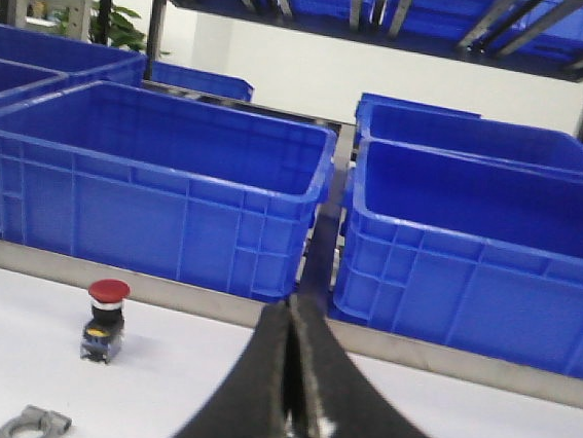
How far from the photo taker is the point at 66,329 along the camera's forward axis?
0.55 metres

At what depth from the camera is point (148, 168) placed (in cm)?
56.5

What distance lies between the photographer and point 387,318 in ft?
1.97

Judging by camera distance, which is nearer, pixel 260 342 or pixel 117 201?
pixel 260 342

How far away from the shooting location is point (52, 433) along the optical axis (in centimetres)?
40.0

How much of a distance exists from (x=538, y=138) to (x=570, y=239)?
32.0cm

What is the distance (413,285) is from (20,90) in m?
0.62

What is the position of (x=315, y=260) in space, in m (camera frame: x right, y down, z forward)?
(0.034, 0.060, 0.728)

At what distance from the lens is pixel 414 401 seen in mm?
545

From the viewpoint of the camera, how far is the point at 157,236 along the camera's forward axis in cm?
60.5

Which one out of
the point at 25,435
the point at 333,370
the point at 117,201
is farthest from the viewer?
the point at 117,201

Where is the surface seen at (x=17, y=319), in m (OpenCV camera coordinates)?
(-0.294, 0.107, 0.546)

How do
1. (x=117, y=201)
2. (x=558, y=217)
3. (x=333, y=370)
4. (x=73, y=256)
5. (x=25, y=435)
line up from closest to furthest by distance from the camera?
1. (x=333, y=370)
2. (x=25, y=435)
3. (x=117, y=201)
4. (x=73, y=256)
5. (x=558, y=217)

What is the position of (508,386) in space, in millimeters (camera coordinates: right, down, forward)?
(248, 190, 596)

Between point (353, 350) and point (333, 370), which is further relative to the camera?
point (353, 350)

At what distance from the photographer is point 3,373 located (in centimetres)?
46.4

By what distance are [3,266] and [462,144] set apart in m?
0.88

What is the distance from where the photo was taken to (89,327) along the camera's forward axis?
0.49 m

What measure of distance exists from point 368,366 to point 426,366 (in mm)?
70

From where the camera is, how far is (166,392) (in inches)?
19.02

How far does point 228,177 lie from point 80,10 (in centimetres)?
112.5

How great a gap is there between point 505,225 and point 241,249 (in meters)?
0.48

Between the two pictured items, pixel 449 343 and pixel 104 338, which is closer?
pixel 104 338
